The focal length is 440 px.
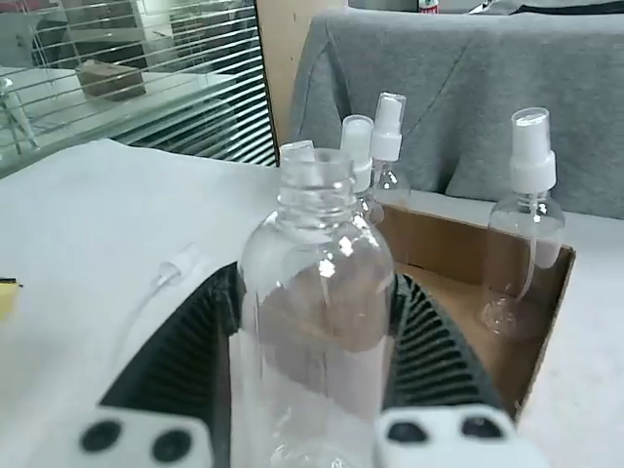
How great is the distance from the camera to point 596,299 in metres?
0.352

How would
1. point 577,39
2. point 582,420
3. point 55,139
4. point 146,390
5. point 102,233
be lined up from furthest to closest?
point 55,139 > point 102,233 > point 577,39 > point 582,420 > point 146,390

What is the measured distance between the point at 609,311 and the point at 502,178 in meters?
0.148

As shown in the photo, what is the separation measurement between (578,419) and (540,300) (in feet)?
0.240

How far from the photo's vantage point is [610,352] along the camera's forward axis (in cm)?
30.1

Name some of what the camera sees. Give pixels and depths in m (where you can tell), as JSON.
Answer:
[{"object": "grey cloth", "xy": [467, 78], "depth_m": 0.380}, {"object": "cardboard box", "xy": [459, 263], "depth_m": 0.330}, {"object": "clear uncapped bottle", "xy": [318, 284]}]

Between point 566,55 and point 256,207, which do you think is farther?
point 256,207

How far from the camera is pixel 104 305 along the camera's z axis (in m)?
0.397

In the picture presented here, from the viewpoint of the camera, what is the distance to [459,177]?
447 mm

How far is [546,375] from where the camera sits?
0.289 meters

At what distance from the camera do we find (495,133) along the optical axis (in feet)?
1.304

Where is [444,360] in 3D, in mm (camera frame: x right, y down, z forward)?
(27, 28, 96)

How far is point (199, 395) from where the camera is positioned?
89 mm

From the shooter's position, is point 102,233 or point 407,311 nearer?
point 407,311

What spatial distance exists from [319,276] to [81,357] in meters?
0.299

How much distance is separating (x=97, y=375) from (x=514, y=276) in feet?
0.988

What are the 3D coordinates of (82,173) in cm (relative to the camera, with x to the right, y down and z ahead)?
(-38.9, -10.0, 72.3)

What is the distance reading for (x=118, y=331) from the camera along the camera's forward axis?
0.364 m
